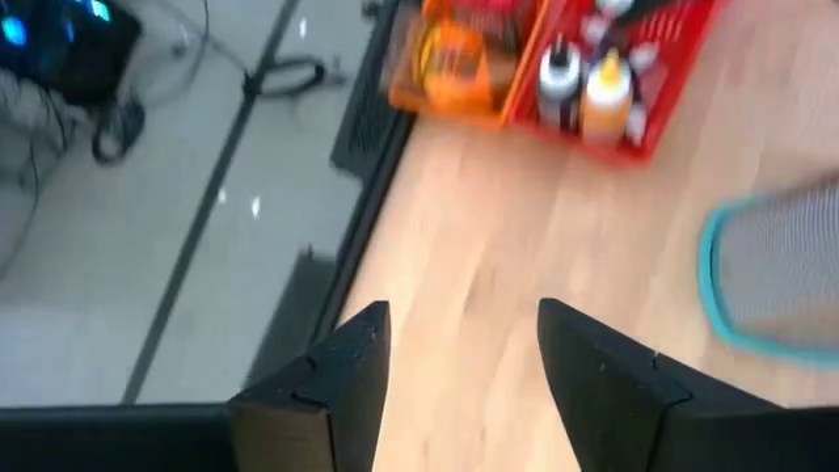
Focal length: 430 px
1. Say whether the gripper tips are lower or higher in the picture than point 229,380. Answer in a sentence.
In the picture, the gripper tips appear higher than point 229,380.
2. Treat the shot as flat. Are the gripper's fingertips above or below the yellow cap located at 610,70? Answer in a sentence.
In the shot, the gripper's fingertips are below the yellow cap located at 610,70.
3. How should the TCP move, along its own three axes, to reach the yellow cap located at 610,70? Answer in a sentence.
The move is 112 mm to the right, 66 mm up and 201 mm forward.
